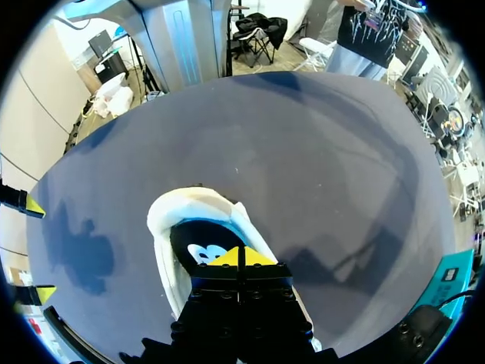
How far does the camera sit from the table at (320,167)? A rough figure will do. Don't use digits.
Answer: twenty-two centimetres
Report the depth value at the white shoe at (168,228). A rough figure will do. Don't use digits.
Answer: nine centimetres
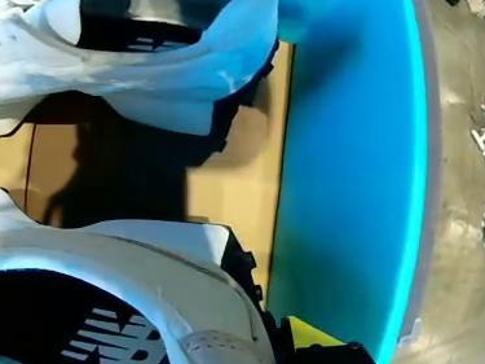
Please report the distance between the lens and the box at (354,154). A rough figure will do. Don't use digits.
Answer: fourteen centimetres
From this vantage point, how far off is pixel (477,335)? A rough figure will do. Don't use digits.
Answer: one hundred sixty-four centimetres
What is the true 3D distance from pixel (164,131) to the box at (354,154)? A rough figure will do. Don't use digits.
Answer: fourteen centimetres
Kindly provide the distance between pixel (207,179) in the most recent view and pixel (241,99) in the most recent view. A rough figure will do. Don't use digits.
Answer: seven centimetres
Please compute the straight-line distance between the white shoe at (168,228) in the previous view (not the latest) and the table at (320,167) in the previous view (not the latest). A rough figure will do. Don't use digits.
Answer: twenty-two centimetres
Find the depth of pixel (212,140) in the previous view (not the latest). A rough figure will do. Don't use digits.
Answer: twenty-four centimetres
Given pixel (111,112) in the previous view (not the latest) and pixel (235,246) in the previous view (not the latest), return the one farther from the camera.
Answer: pixel (111,112) in the previous view (not the latest)
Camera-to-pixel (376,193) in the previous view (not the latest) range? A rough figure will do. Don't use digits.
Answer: twenty-one centimetres
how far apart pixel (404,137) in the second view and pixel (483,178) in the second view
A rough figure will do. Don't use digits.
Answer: two hundred thirty-two centimetres
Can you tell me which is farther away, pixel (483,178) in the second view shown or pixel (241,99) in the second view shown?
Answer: pixel (483,178) in the second view shown
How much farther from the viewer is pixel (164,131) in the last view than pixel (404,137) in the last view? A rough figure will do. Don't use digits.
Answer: ten centimetres
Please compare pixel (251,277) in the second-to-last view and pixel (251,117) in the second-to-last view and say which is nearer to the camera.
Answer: pixel (251,277) in the second-to-last view
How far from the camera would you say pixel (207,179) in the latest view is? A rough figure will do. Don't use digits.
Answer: twenty-one centimetres
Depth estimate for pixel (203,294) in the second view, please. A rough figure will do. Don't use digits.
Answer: eight centimetres
